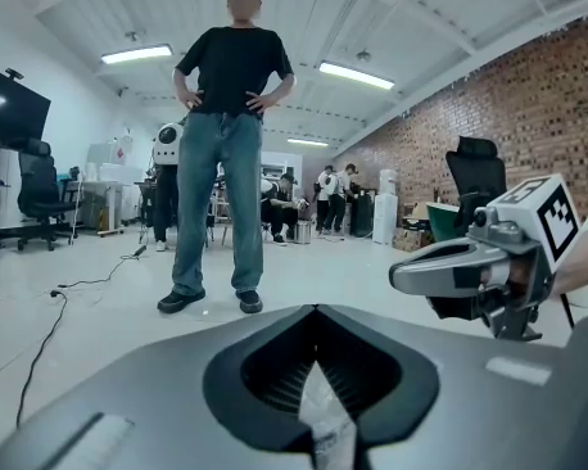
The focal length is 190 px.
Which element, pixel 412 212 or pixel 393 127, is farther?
pixel 393 127

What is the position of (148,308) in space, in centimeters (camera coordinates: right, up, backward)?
(-70.4, -36.4, -81.9)

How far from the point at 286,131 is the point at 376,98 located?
8.206ft

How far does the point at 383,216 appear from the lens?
3.040m

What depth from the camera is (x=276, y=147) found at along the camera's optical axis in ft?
15.980

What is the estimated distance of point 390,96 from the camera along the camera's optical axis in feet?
9.579

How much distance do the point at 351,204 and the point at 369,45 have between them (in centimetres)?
308.7

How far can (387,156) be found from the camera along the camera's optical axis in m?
3.462

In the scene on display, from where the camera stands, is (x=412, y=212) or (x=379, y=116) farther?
(x=379, y=116)

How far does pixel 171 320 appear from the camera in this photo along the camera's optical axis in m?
0.766

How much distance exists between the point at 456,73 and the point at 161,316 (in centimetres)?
397.4

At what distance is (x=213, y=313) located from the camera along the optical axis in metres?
0.875

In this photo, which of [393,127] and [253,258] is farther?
[393,127]

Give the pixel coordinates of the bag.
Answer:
(333, 432)

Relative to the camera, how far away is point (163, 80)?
280.2 cm

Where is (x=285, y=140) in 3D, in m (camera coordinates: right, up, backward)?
(-0.268, 2.543, -4.892)

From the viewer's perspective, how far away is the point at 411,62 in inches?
78.49

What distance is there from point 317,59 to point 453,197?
298.5cm
